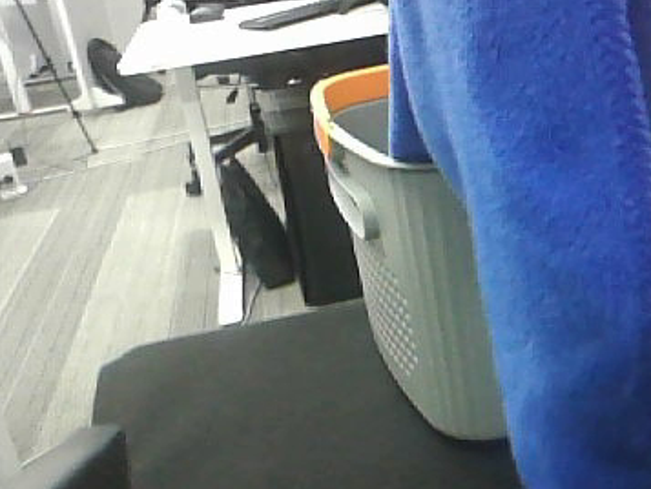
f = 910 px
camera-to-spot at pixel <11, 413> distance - 2.36 m.
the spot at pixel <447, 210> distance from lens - 0.47 m.
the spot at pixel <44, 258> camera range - 3.25 m.
